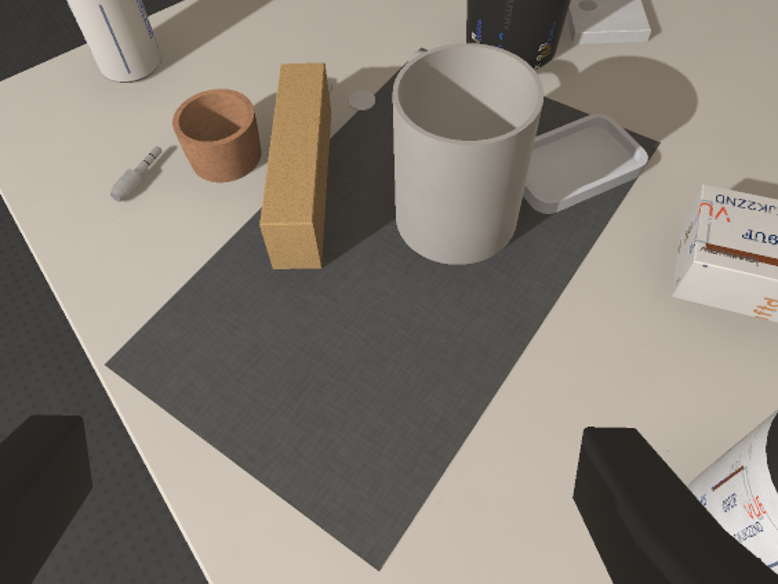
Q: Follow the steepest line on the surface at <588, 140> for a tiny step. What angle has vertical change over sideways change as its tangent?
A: roughly 0 degrees
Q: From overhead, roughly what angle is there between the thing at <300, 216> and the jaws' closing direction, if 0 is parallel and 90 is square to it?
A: roughly 90 degrees
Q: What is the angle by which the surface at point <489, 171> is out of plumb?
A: roughly 0 degrees
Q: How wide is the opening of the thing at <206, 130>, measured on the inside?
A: roughly 5.0 cm
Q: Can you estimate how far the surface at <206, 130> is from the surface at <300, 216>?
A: roughly 15.2 cm
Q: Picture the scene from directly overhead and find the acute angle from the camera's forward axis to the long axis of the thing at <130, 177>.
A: roughly 28 degrees
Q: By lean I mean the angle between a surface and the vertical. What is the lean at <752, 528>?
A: roughly 0 degrees
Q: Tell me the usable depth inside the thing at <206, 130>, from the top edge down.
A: roughly 3.3 cm
